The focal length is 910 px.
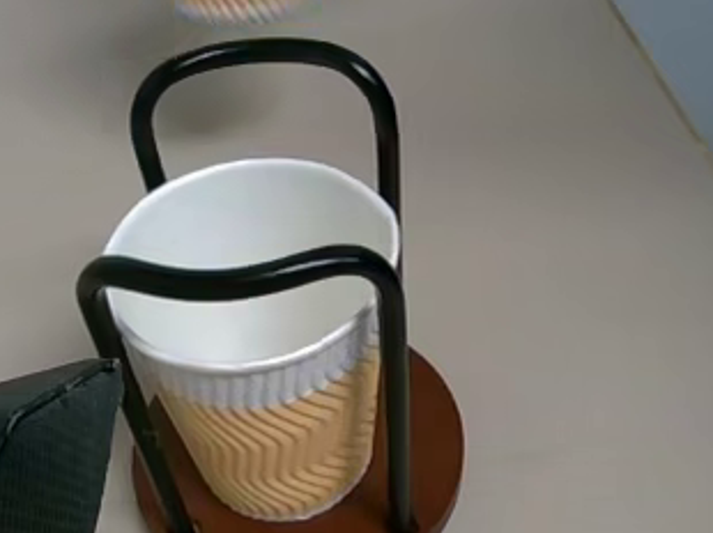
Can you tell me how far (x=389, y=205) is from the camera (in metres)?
0.24

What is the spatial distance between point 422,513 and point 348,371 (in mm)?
67

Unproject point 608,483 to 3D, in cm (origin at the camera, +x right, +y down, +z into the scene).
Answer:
(7.8, 6.8, 28.1)

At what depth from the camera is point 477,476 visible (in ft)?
0.93

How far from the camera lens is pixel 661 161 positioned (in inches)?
15.08

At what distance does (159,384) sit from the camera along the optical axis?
0.699 ft

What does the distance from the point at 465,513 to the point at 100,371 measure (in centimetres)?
19.7

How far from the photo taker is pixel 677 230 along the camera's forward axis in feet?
1.18

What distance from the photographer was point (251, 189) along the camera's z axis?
0.816ft

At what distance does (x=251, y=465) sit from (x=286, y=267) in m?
0.07

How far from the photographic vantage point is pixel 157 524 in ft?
0.85

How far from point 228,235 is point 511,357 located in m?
0.12

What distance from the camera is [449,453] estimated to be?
0.896ft

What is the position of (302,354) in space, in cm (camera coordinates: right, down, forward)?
(-1.2, 2.0, 19.8)

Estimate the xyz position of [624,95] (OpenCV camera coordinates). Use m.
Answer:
(0.119, -0.076, 0.412)

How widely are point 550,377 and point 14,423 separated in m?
0.26

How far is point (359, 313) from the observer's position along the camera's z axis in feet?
0.66
